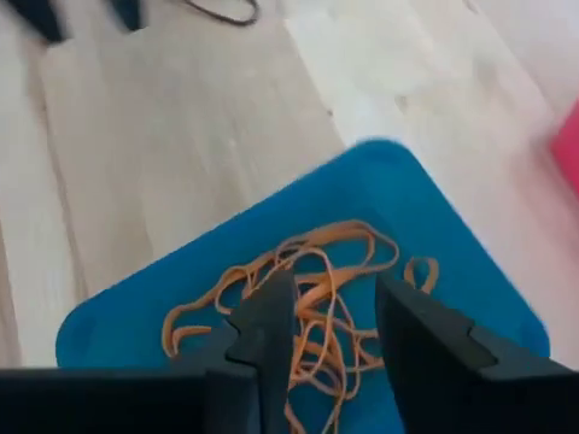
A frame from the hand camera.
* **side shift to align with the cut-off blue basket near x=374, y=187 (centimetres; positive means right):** 3
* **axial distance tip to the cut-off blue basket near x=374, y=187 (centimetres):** 12
